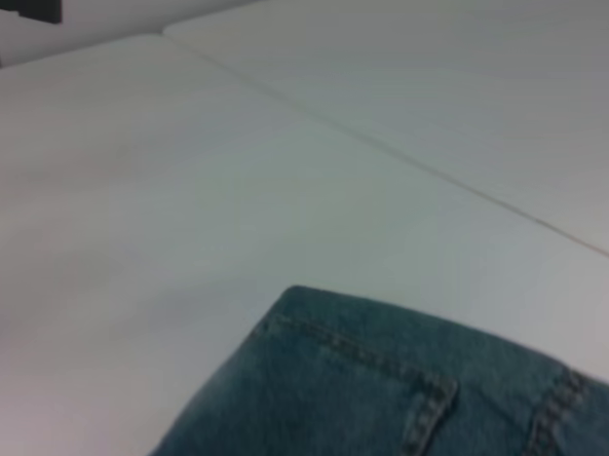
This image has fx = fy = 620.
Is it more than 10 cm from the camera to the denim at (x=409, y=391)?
Yes.
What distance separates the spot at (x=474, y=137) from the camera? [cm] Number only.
56.4
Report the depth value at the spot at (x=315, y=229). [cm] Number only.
45.6
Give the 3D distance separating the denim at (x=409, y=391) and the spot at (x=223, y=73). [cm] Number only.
51.1
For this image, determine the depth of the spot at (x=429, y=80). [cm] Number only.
67.3
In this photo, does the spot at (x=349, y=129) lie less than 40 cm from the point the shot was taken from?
No.
